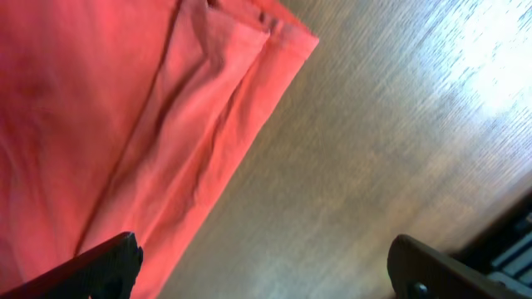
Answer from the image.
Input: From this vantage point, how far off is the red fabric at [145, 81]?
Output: Roughly 20.0 centimeters from the viewpoint.
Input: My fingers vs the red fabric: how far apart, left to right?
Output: About 8.9 centimeters to the left, I think.
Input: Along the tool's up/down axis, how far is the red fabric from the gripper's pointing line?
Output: Offset is 3.3 centimeters up.
